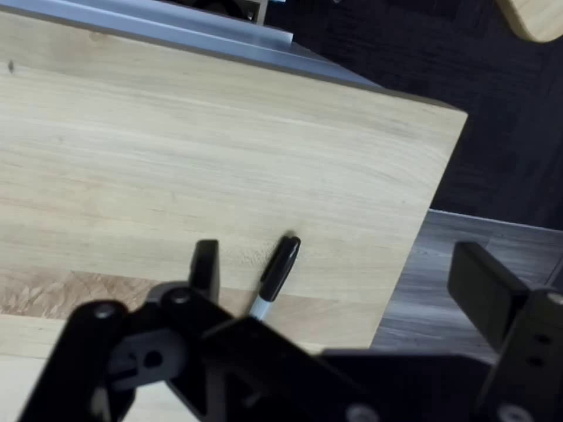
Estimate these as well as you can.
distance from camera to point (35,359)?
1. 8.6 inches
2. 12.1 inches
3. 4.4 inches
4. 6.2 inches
2.
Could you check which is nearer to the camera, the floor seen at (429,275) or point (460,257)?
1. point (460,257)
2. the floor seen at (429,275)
1.
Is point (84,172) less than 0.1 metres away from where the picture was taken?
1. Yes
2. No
2.
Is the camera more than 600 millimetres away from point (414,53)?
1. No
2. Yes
2.
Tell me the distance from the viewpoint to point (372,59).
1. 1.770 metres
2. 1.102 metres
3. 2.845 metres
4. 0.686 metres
2.
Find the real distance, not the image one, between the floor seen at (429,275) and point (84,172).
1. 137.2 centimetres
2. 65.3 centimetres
1.
